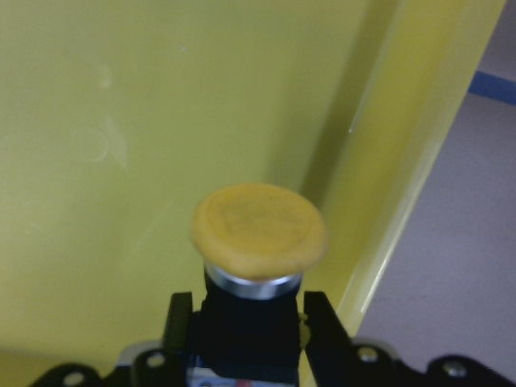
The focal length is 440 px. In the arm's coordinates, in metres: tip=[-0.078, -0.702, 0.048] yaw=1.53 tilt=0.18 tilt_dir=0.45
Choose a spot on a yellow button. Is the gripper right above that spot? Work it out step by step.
Yellow button: pixel (258, 231)
Spot straight below the gripper: (231, 256)
Error right in the picture ≈ -0.001 m
Error up in the picture ≈ 0.045 m
Picture right, in the arm's axes = (cos(yaw), sin(yaw)) = (cos(1.53), sin(1.53)) = (0.041, 0.999)
Picture up, in the arm's axes = (-sin(yaw), cos(yaw)) = (-0.999, 0.041)
Move = error right · picture right + error up · picture up = -0.001 · (0.041, 0.999) + 0.045 · (-0.999, 0.041) = (-0.045, 0.001) m
Target = tip + move = (-0.078, -0.702) + (-0.045, 0.001) = (-0.123, -0.701) m
Distance to move = √((-0.045)² + 0.001²) = 0.045 m
Lined up (within 0.02 m)? 0.045 ≥ 0.02, so no
